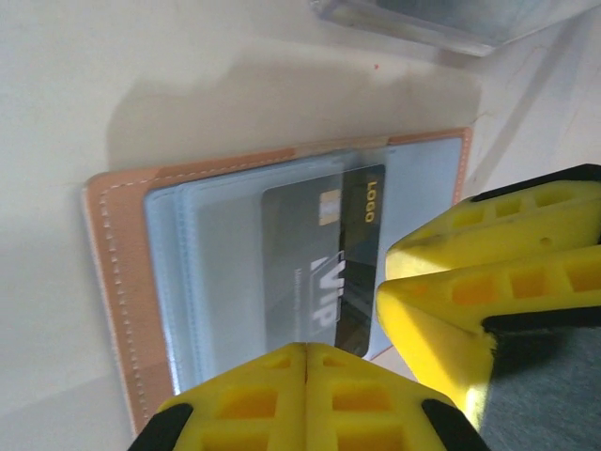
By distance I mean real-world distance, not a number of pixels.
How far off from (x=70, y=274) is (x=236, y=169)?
0.05 metres

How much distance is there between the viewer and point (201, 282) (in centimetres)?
9.9

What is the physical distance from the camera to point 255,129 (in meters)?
0.10

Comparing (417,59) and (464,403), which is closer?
(464,403)

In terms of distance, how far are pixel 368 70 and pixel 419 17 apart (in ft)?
0.10

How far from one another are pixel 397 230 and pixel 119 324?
0.346 ft

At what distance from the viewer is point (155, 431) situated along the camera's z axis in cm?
5.6

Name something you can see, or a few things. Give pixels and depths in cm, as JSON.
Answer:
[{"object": "card holder", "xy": [106, 283], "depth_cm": 8.8}]

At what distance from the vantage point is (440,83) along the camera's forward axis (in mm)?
153

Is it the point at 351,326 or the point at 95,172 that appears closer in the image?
the point at 95,172

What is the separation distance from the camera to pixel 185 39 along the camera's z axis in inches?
3.38

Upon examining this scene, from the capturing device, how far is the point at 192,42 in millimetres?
87

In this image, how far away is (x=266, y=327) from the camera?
0.12 meters

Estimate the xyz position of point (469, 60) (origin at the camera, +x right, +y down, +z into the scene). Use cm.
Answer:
(7.4, -7.2, 16.1)

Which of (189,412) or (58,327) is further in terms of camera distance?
(58,327)

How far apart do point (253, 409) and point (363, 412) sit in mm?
24

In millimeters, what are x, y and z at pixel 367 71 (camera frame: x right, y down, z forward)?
(23, -52, 125)

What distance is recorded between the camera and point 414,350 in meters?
0.09
